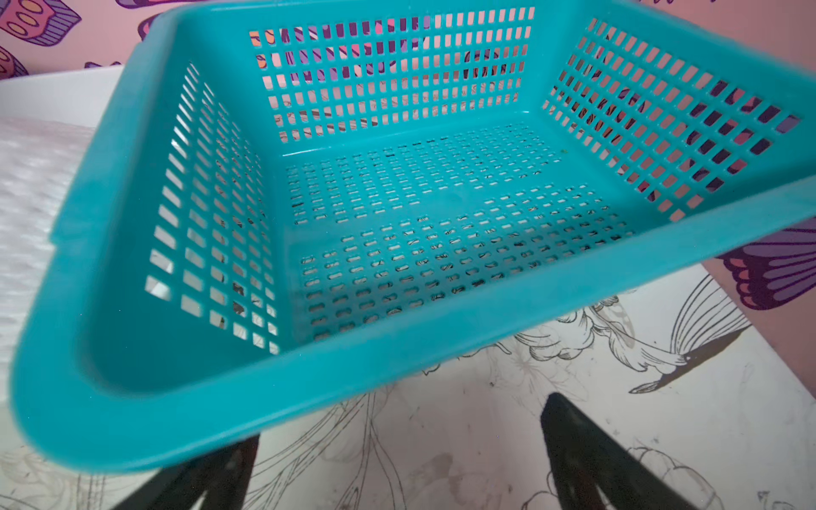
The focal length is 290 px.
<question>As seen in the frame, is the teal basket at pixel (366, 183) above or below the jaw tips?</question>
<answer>Above.</answer>
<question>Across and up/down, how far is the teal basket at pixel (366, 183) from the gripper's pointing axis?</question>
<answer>3.2 centimetres to the left and 2.6 centimetres up.</answer>
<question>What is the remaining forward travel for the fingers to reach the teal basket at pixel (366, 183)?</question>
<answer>18.3 centimetres.</answer>
